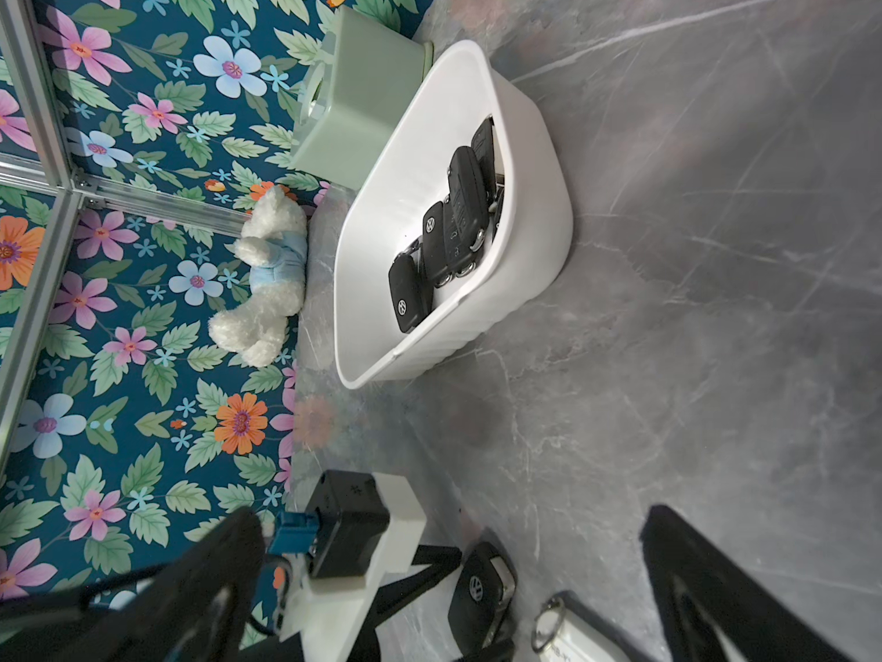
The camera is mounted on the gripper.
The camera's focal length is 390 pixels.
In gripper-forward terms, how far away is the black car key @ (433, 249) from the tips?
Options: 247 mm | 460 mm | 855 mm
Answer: 247 mm
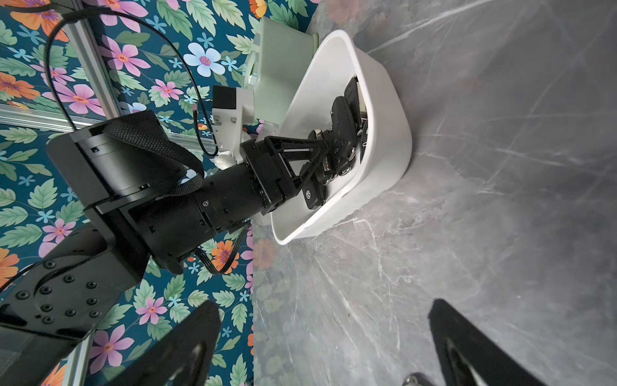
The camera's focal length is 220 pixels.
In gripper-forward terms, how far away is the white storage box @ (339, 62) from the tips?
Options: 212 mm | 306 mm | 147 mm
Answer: 212 mm
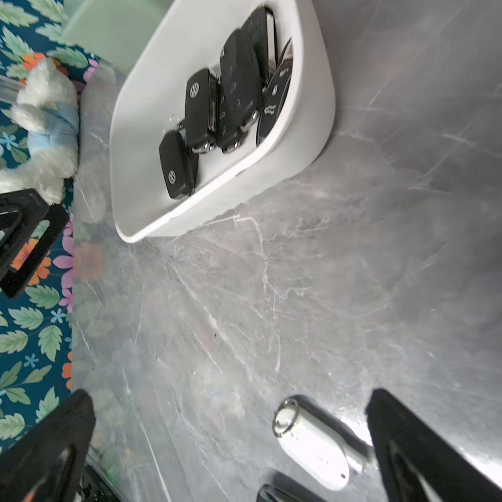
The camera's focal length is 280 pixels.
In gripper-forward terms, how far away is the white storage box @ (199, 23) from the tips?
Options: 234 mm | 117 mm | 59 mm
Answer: 234 mm
